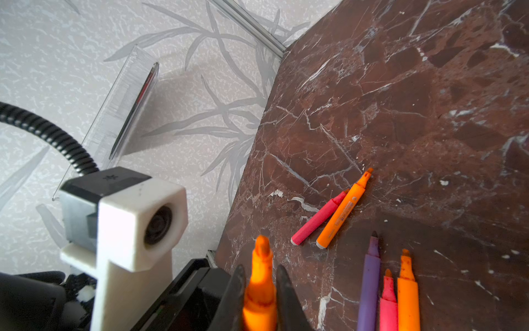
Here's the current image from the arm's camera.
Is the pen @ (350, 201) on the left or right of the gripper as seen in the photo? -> Right
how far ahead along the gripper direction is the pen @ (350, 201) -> 5.5 inches
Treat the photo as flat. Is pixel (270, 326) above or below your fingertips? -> Below
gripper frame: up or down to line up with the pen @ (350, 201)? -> Down
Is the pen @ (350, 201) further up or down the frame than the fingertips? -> Up
